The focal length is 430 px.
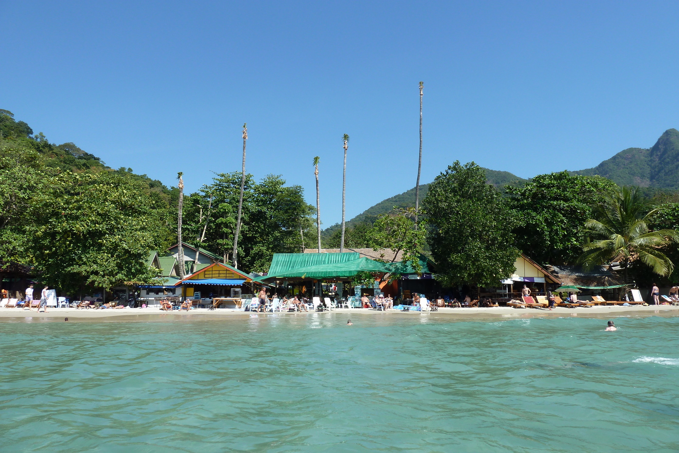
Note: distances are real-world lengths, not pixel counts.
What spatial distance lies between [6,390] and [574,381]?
35.0 feet

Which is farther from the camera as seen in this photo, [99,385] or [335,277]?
[335,277]

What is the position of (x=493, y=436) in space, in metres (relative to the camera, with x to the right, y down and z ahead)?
(2.05, 2.79, 5.66)

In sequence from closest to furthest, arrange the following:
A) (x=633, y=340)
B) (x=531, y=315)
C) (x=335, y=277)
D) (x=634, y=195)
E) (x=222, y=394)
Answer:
1. (x=222, y=394)
2. (x=633, y=340)
3. (x=531, y=315)
4. (x=335, y=277)
5. (x=634, y=195)

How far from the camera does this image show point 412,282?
30172 millimetres

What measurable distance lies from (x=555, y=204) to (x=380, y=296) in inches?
558

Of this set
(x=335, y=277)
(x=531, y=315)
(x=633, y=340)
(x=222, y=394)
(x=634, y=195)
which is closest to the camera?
(x=222, y=394)

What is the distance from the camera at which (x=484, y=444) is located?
5410 mm

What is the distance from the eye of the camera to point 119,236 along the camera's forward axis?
947 inches

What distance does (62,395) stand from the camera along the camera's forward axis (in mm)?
7438

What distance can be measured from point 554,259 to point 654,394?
25598 mm

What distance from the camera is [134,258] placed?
81.3 feet

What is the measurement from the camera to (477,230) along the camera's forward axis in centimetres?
2448

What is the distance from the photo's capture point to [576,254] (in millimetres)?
29859

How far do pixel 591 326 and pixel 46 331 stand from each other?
67.3ft

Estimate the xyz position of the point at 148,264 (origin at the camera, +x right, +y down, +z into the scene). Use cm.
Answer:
(-1313, 260, 2928)

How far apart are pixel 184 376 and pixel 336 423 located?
413 centimetres

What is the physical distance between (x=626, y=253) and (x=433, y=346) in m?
21.3

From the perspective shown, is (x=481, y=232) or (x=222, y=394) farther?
(x=481, y=232)

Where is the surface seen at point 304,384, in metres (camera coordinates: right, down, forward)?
(-0.69, 3.09, 8.29)

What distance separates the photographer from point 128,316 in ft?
68.9

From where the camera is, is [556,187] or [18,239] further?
[556,187]

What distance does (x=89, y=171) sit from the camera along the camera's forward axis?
42.5 meters
